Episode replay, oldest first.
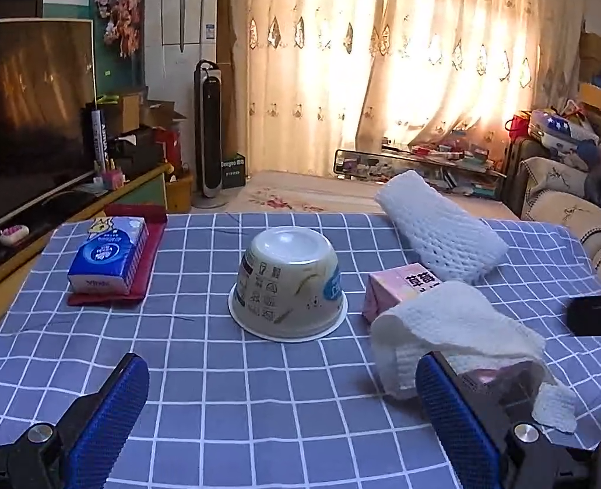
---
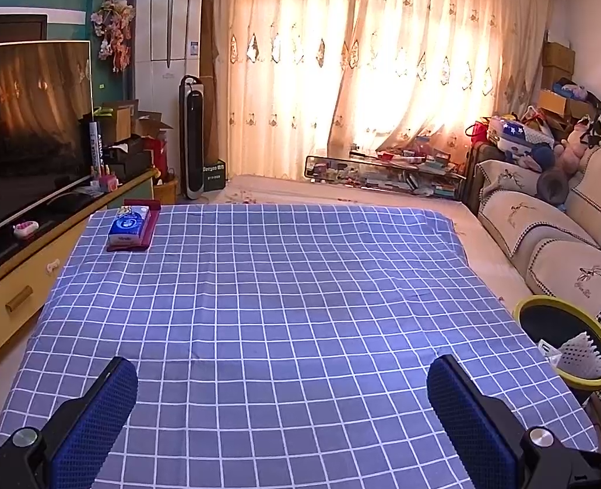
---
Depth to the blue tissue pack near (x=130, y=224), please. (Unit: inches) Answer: Approximately 20.2 in.
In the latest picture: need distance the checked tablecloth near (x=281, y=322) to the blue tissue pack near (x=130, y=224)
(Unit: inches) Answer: Approximately 11.7 in.
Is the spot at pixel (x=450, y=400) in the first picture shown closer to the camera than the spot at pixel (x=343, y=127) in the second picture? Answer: Yes.
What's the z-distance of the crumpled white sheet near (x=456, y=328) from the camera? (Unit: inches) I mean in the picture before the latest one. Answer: Approximately 7.5 in.
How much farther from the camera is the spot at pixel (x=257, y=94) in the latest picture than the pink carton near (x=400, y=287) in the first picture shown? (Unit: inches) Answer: 101.3 in.
